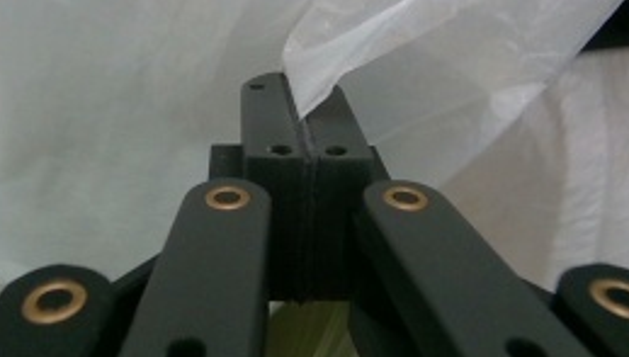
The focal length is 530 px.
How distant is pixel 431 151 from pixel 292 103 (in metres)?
0.04

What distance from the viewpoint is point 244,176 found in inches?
3.38

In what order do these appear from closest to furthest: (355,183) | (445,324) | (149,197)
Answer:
(445,324) → (355,183) → (149,197)

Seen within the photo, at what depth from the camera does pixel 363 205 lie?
78 mm

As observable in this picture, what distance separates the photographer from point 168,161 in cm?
15.0

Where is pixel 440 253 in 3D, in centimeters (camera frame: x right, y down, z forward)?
(1.5, 0.9, 6.8)

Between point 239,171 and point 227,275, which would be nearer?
point 227,275

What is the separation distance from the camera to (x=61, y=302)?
5.9 centimetres

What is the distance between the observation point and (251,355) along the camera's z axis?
0.05 metres

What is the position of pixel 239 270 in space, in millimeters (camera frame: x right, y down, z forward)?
(-9, 11, 62)

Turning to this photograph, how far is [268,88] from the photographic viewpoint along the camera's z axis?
0.11 meters

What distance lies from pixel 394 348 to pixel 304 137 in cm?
3.8

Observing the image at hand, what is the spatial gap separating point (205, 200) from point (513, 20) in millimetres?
80

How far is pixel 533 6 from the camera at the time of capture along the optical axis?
115 millimetres

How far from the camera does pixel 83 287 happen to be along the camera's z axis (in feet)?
0.19

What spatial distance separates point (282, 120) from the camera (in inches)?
3.80

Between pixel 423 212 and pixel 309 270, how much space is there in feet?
0.08

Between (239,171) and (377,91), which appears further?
(377,91)

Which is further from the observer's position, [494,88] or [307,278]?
[494,88]

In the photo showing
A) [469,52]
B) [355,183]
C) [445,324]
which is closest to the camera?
[445,324]

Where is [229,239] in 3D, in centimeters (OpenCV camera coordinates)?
(-1.1, 0.8, 6.7)

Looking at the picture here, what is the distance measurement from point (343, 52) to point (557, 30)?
0.05 m
